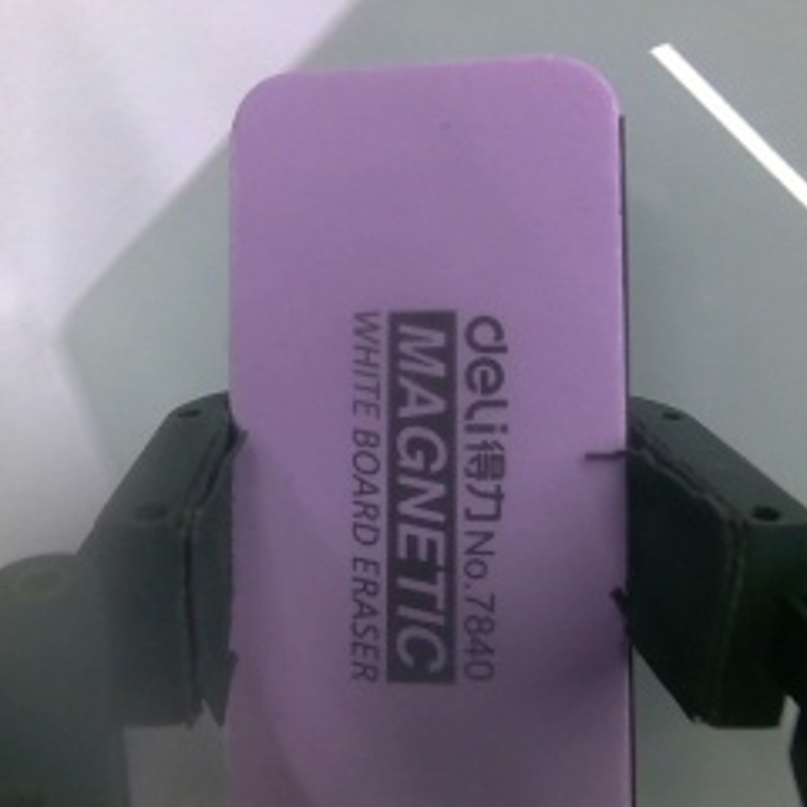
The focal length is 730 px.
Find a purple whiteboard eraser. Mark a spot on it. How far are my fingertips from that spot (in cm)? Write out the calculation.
Where the fingertips would meet: pixel (413, 445), depth ≈ 11.2 cm
Purple whiteboard eraser: pixel (432, 650), depth ≈ 7.6 cm
Forward = object depth − fingertip depth = 7.6 − 11.2 = -3.6 cm
Right of the fingertips ≈ -0.1 cm
Down from the fingertips ≈ 1.9 cm
Straight-line distance = √(forward² + right² + down²) = √((-3.6)² + (-0.1)² + 1.9²) = 4.1 cm
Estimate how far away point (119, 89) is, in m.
0.246
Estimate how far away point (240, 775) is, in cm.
7.9
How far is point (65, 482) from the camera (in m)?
0.162
